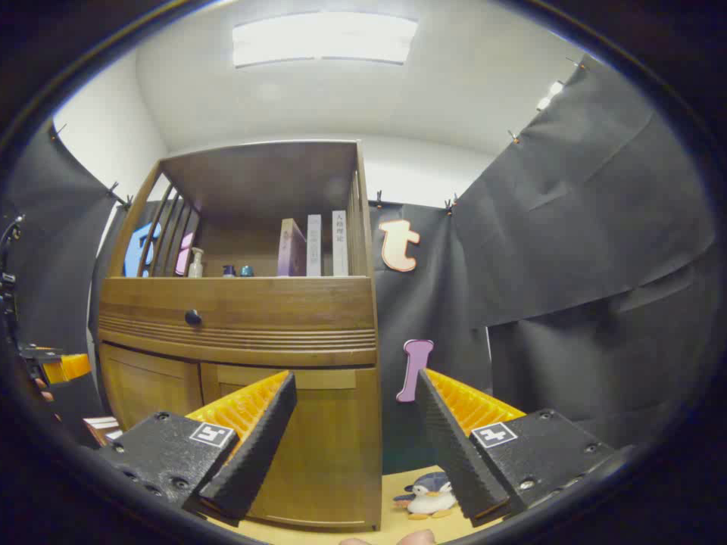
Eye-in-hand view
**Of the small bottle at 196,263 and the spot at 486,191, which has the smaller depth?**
the small bottle at 196,263

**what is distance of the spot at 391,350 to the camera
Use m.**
0.962 m

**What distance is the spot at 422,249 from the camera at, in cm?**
117.0 cm

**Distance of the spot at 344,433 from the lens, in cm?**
31.0 cm

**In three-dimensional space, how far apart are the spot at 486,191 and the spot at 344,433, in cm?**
115.8 cm

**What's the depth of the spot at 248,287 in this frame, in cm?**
34.0 cm

